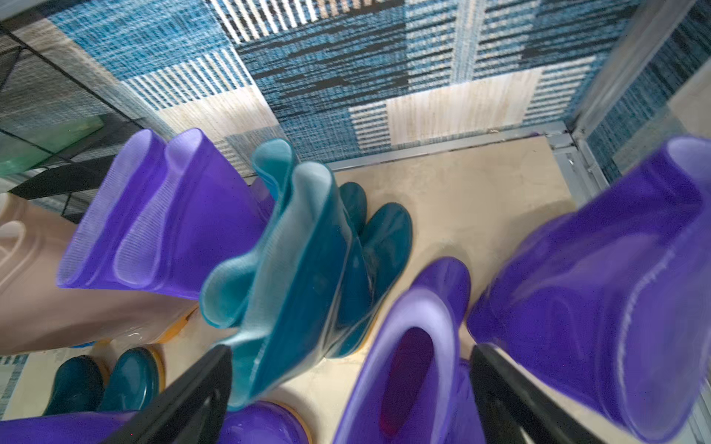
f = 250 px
How much farther forward along the gripper's pointing direction is the tall purple rain boot at x=593, y=307 than the fingertips?
A: 0.049 m
B: 0.029 m
A: 0.049 m
What side-to-side motion aligns the claw with the tall purple rain boot at x=593, y=307?
A: left by 0.143 m
B: right by 0.143 m
B: right by 0.143 m
